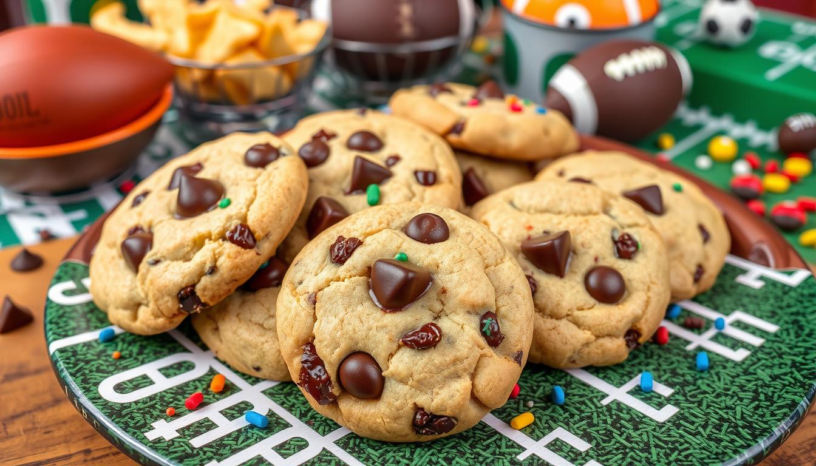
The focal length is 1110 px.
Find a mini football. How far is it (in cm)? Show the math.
Pixel: (620, 89)
Opposite edges: (545, 102), (690, 77)
Size in pixels = √((690 - 545)² + (102 - 77)²) = 147 px
Physical size ≈ 6.9 cm
Distance from the camera = focal length · physical size / size in pixels = 1110 · 6.9 / 147 = 52.1 cm
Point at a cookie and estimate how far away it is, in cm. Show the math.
Pixel: (405, 322)
Opposite edges: (277, 322), (532, 320)
Size in pixels = √((532 - 277)² + (322 - 320)²) = 255 px
Physical size ≈ 7.8 cm
Distance from the camera = focal length · physical size / size in pixels = 1110 · 7.8 / 255 = 34.0 cm
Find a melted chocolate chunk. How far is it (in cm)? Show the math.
Pixel: (397, 284)
Opposite edges: (370, 286), (431, 281)
Size in pixels = √((431 - 370)² + (286 - 281)²) = 61 px
Physical size ≈ 1.8 cm
Distance from the camera = focal length · physical size / size in pixels = 1110 · 1.8 / 61 = 32.8 cm
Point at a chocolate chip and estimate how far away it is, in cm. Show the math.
Pixel: (315, 376)
Opposite edges: (304, 344), (325, 404)
Size in pixels = √((325 - 304)² + (404 - 344)²) = 64 px
Physical size ≈ 1.9 cm
Distance from the camera = focal length · physical size / size in pixels = 1110 · 1.9 / 64 = 33.0 cm
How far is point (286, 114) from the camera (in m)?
0.550
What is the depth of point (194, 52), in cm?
50.9
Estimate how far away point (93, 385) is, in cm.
35.4
